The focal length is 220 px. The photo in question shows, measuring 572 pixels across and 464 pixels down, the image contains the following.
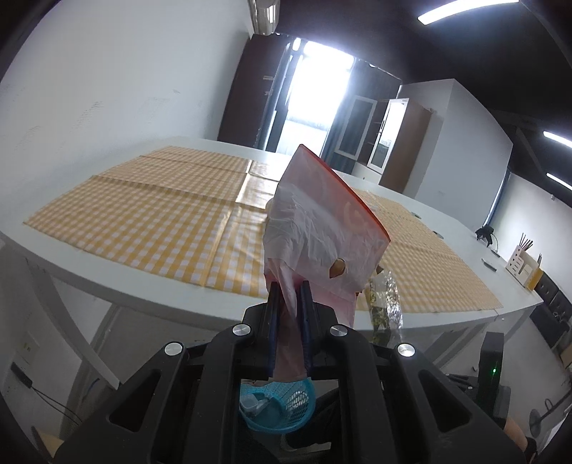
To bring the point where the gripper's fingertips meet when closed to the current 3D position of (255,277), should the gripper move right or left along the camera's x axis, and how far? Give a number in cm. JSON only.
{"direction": "left", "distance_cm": 4.3}

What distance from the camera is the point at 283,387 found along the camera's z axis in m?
0.686

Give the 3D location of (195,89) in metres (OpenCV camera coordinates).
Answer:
(-0.637, -1.004, 1.150)

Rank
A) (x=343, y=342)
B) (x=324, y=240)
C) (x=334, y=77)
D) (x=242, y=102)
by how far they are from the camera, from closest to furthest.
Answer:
1. (x=343, y=342)
2. (x=324, y=240)
3. (x=242, y=102)
4. (x=334, y=77)

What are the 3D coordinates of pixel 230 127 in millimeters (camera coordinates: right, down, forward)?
(-692, -1281, 2282)

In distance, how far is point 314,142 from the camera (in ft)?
11.790

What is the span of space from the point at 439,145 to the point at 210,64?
8.358ft

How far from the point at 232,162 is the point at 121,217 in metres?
0.551

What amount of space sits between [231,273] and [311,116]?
375.7 cm

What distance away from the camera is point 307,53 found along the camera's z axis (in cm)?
272.6

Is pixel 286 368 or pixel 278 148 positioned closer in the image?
pixel 286 368

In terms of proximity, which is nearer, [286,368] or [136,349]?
[286,368]

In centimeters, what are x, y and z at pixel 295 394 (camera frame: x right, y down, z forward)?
(2.4, 57.3, 64.1)

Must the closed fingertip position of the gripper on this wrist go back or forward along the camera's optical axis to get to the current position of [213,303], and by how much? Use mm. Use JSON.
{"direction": "forward", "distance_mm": 92}

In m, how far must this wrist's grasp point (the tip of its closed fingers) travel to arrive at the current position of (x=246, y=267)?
0.173

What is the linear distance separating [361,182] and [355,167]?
224.2 cm

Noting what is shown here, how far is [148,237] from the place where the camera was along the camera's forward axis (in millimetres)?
277

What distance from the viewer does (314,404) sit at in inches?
20.98

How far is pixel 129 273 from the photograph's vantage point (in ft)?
0.687

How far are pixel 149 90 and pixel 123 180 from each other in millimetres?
607

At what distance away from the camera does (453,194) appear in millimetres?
2320

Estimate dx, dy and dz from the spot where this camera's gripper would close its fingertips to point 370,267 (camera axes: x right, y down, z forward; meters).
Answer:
(0.060, -0.012, 0.021)

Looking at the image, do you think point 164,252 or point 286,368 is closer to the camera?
point 286,368

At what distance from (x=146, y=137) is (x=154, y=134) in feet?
0.253

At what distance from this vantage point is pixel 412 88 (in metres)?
2.459

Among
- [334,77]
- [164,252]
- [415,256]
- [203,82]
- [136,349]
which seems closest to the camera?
[164,252]

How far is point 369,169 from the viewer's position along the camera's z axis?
282.3cm
